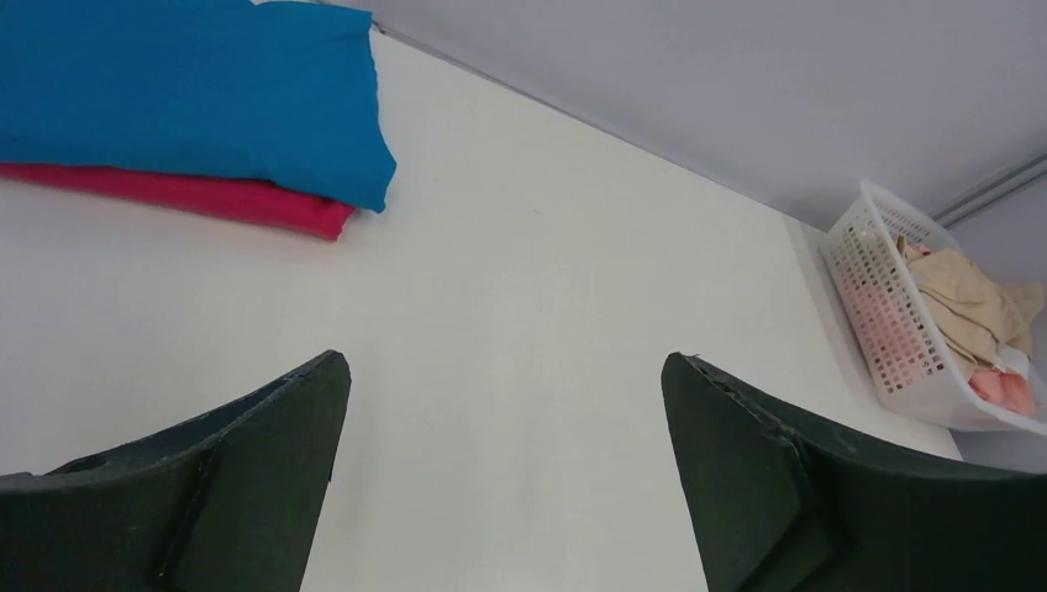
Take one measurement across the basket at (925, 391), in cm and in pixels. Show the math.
Real size ~ 32.9 cm
Edges: (849, 208), (983, 429)
Apparent size = sqrt((983 - 849)**2 + (429 - 208)**2) = 258 px
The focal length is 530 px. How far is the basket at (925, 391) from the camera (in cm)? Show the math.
Depth = focal length * real size / apparent size = 530 * 32.9 / 258 = 67.6 cm
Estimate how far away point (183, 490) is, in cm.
7.3
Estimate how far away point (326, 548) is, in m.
0.294
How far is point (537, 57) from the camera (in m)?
0.612
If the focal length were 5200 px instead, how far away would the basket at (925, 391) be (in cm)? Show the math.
Depth = focal length * real size / apparent size = 5200 * 32.9 / 258 = 663.1 cm
